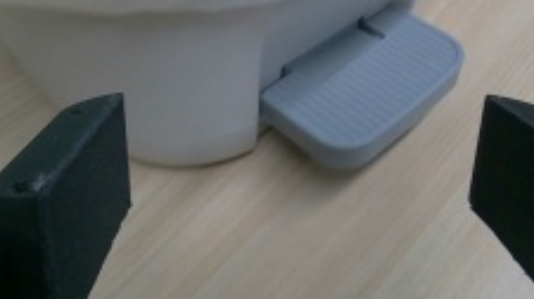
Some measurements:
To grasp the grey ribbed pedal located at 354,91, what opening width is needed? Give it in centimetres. 4.3 cm wide.
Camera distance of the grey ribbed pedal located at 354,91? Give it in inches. Roughly 6.7 in.
